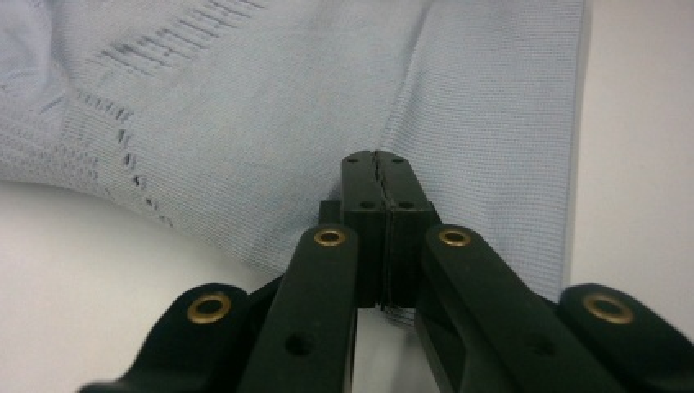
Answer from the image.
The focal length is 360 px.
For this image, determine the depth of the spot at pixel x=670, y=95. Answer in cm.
The distance from the camera to the spot at pixel x=670, y=95 is 12.9 centimeters.
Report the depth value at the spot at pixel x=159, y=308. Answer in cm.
From the lens, the spot at pixel x=159, y=308 is about 11.3 centimeters away.
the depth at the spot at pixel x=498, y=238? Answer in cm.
From the viewpoint of this photo, the spot at pixel x=498, y=238 is 9.7 centimeters away.
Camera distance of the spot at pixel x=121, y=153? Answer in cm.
The spot at pixel x=121, y=153 lies at roughly 9.7 centimeters from the camera.
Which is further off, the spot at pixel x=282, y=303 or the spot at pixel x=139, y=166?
Between the spot at pixel x=139, y=166 and the spot at pixel x=282, y=303, the one that lies farther from the camera is the spot at pixel x=139, y=166.
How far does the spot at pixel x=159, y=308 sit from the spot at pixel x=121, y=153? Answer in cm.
Straight-line distance, the spot at pixel x=121, y=153 to the spot at pixel x=159, y=308: 5.0 centimeters.
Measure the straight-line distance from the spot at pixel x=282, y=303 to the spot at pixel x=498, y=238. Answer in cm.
The straight-line distance between the spot at pixel x=282, y=303 and the spot at pixel x=498, y=238 is 6.6 centimeters.
